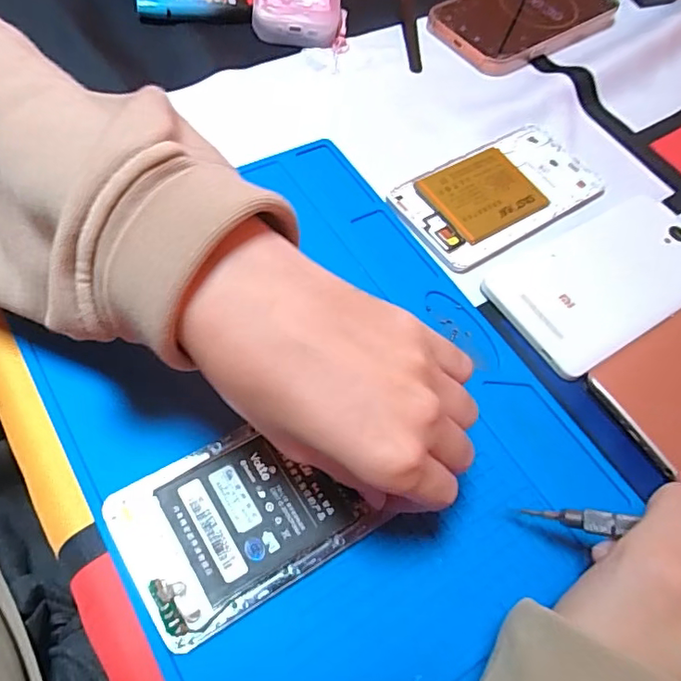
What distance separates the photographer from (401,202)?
35.7cm

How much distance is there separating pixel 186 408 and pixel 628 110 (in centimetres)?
40.3

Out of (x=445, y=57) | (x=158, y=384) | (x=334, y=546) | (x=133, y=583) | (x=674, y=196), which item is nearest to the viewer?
(x=133, y=583)

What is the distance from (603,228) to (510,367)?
12.8 centimetres

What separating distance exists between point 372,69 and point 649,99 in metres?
0.215

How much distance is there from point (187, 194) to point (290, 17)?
30.6 centimetres

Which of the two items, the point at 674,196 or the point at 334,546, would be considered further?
the point at 674,196

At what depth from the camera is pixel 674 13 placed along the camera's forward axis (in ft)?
1.708

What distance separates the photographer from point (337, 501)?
0.246 m

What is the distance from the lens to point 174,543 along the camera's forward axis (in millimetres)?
221

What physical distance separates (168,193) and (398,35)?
359 millimetres

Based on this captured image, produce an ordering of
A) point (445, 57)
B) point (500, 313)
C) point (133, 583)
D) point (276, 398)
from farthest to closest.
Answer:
point (445, 57)
point (500, 313)
point (133, 583)
point (276, 398)

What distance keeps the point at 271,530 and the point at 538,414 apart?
15.3cm

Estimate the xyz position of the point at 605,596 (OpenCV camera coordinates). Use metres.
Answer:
(0.084, 0.083, 0.184)

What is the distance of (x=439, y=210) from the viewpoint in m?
0.355

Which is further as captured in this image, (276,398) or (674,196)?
(674,196)

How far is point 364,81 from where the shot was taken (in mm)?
422

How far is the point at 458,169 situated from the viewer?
0.374 metres

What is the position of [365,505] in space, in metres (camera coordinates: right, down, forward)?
(0.010, 0.075, 0.245)

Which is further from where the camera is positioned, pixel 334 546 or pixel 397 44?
pixel 397 44

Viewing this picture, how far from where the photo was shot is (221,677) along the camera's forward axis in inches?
8.02

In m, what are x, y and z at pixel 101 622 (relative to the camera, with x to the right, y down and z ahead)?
(-0.100, 0.118, 0.212)

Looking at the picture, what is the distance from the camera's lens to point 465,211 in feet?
1.179
